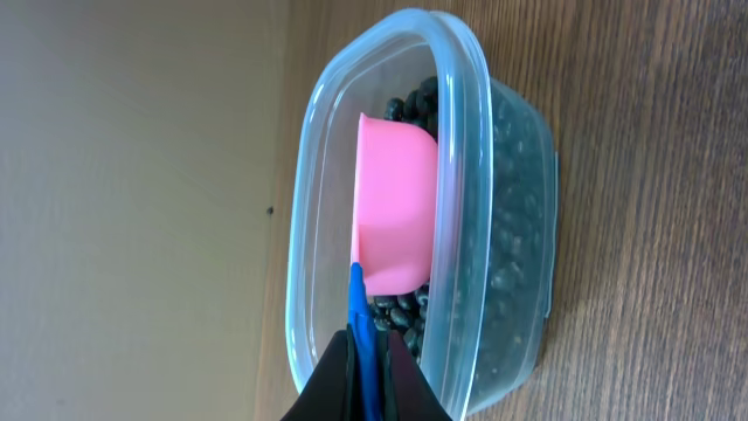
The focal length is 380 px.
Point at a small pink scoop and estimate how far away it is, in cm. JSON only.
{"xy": [395, 152], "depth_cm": 12.7}
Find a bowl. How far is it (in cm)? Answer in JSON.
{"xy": [437, 47], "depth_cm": 11.2}
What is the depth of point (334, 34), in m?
0.372
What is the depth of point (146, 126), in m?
0.414
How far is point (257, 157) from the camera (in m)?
0.478
